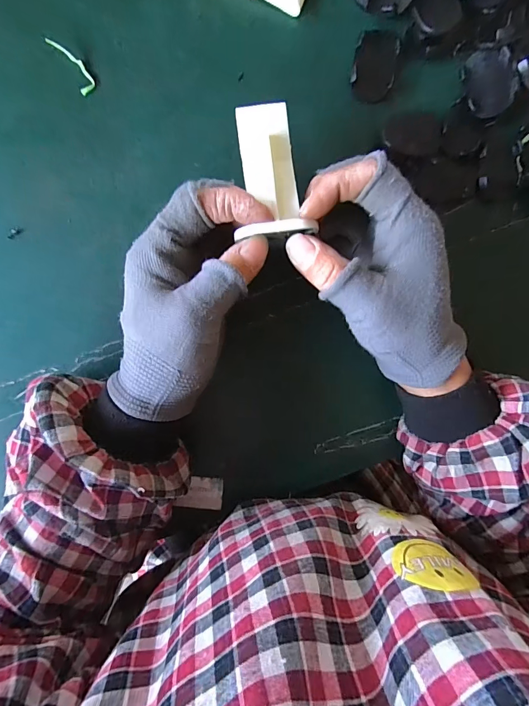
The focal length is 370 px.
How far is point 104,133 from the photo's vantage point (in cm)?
25.4

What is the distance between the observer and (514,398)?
0.765 ft

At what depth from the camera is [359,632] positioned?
0.168 m

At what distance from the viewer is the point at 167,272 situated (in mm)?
194

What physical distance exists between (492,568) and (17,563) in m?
0.308

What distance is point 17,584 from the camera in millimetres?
211

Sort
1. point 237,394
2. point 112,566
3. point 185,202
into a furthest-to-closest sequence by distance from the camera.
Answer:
point 237,394
point 112,566
point 185,202

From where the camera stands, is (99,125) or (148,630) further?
(99,125)

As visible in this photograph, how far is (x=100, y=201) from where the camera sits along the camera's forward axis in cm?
25.9

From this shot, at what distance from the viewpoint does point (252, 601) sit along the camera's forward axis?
0.169m

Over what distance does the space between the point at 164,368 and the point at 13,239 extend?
161mm

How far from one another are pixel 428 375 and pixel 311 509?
0.358 feet

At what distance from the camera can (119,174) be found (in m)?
0.259

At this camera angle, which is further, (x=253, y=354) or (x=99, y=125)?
(x=253, y=354)

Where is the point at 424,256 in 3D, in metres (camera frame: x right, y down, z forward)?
(0.084, -0.051, 0.194)

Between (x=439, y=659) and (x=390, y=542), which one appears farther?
(x=390, y=542)

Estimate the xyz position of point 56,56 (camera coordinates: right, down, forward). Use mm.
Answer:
(-135, -192, 239)

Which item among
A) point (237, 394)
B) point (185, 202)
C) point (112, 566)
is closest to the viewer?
point (185, 202)

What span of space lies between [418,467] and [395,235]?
0.534ft

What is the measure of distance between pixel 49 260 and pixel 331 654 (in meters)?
0.282

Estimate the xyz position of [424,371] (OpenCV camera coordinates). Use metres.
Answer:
(0.094, 0.011, 0.216)

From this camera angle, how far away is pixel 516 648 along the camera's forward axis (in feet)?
0.421

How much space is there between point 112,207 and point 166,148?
0.182 feet
